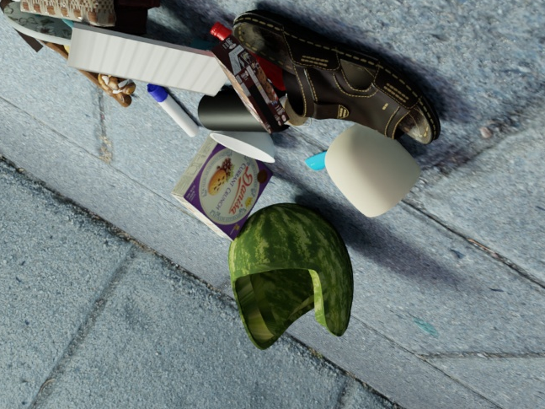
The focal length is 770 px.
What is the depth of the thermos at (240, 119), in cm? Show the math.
Edges: (198, 118), (308, 118)
Physical size across the view ≈ 15.4 cm
Size in pixels = 308 - 198 = 110 px
Depth = focal length * physical size / size in pixels = 770 * 15.4 / 110 = 107.8 cm
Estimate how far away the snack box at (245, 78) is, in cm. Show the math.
Edges: (216, 22), (281, 130)
Physical size across the view ≈ 15.1 cm
Size in pixels = sqrt((281 - 216)^2 + (130 - 22)^2) = 126 px
Depth = focal length * physical size / size in pixels = 770 * 15.1 / 126 = 92.3 cm
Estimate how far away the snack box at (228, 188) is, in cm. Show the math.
Edges: (258, 160), (213, 231)
Physical size across the view ≈ 14.5 cm
Size in pixels = sqrt((258 - 213)^2 + (231 - 160)^2) = 84 px
Depth = focal length * physical size / size in pixels = 770 * 14.5 / 84 = 132.9 cm
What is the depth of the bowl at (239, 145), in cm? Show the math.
Edges: (210, 132), (274, 154)
Physical size across the view ≈ 10.8 cm
Size in pixels = sqrt((274 - 210)^2 + (154 - 132)^2) = 68 px
Depth = focal length * physical size / size in pixels = 770 * 10.8 / 68 = 122.3 cm
